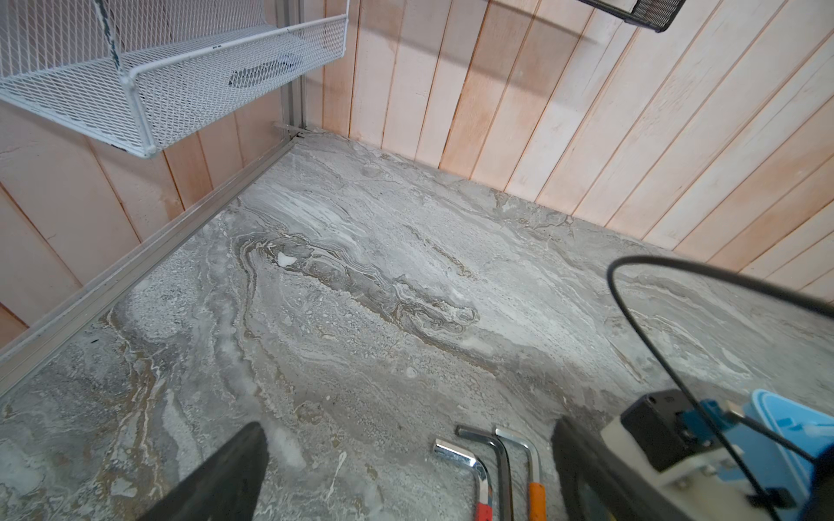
The side-to-side move that centers the gripper on the hex keys at column 505, row 470 is 80 millimeters right.
In the camera picture, the vertical way to aim at the hex keys at column 505, row 470 is down.
Projected onto the approach axis, the distance from the fingertips to the hex keys at column 505, row 470 comes to 82 millimeters.
